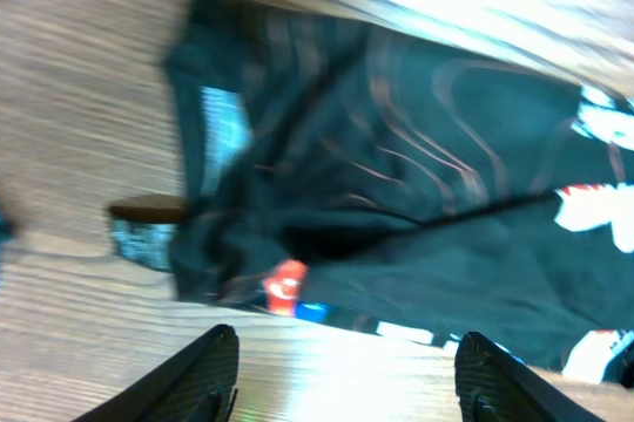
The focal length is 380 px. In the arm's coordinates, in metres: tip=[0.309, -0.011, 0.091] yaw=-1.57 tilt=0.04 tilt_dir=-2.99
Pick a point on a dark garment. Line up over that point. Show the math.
Dark garment: pixel (402, 169)
Going straight down, the gripper lands at: (347, 199)
Error right in the image ≈ 0.024 m
Error up in the image ≈ 0.013 m
Image right, in the arm's axes = (cos(yaw), sin(yaw)) = (cos(-1.57), sin(-1.57)) = (0.001, -1.000)
Image up, in the arm's axes = (-sin(yaw), cos(yaw)) = (1.000, 0.001)
Move = error right * image right + error up * image up = 0.024 * (0.001, -1.000) + 0.013 * (1.000, 0.001) = (0.013, -0.024) m
Goal = tip + move = (0.309, -0.011) + (0.013, -0.024) = (0.322, -0.035) m
Length of the move = sqrt(0.013^2 + (-0.024)^2) = 0.027 m
Lined up to begin with (within 0.02 m)? 0.027 >= 0.02, so no
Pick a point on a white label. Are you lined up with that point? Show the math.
White label: pixel (389, 329)
Going straight down, the gripper lands at: (347, 199)
Error right in the image ≈ 0.025 m
Error up in the image ≈ -0.090 m
Image right, in the arm's axes = (cos(yaw), sin(yaw)) = (cos(-1.57), sin(-1.57)) = (0.001, -1.000)
Image up, in the arm's axes = (-sin(yaw), cos(yaw)) = (1.000, 0.001)
Move = error right * image right + error up * image up = 0.025 * (0.001, -1.000) + (-0.090) * (1.000, 0.001) = (-0.090, -0.025) m
Goal = tip + move = (0.309, -0.011) + (-0.090, -0.025) = (0.219, -0.036) m
Length of the move = sqrt((-0.090)^2 + (-0.025)^2) = 0.093 m
Lined up (within 0.02 m)? 0.093 >= 0.02, so no
